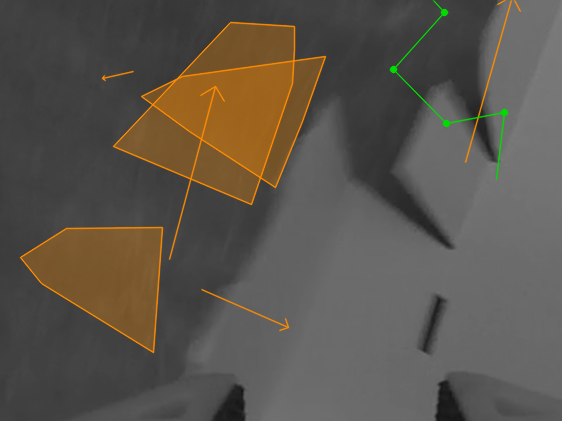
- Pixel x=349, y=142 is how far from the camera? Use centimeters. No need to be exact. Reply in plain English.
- Pixel x=349, y=142 sits about 31 centimetres away.
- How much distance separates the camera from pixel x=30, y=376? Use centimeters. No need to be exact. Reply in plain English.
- That's 27 centimetres.
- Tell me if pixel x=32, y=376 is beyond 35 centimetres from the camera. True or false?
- false
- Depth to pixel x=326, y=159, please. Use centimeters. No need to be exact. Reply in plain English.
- About 30 centimetres.
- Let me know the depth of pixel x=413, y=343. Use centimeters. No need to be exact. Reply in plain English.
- Somewhere near 28 centimetres.
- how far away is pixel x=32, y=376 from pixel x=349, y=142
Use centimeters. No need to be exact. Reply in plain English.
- It comes to 16 centimetres.
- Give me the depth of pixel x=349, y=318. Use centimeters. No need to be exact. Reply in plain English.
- Somewhere near 28 centimetres.
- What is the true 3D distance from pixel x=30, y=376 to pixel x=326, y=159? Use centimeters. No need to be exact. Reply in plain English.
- Close to 14 centimetres.
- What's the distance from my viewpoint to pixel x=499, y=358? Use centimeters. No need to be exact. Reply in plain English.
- The depth is 28 centimetres.
